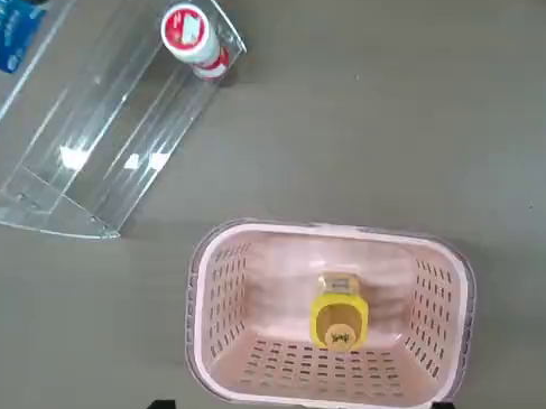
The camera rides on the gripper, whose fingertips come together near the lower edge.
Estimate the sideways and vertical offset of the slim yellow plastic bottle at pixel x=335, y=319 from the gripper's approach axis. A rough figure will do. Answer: right: 1cm, down: 4cm
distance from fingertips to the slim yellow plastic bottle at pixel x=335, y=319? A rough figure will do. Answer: approximately 28cm
